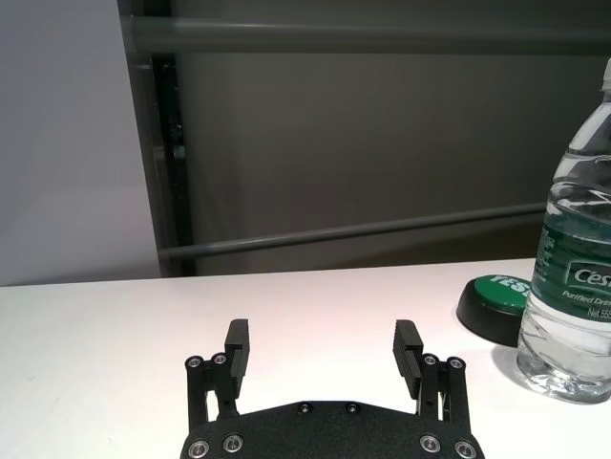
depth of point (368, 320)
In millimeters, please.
Roughly 371 mm.
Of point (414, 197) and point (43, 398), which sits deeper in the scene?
Point (414, 197).
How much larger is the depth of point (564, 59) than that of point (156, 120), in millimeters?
Roughly 256 mm.
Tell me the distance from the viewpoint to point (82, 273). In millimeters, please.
Roughly 474 mm.
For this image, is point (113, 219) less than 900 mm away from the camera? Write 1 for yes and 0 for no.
1
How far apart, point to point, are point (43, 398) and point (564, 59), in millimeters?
Roughly 1234 mm.
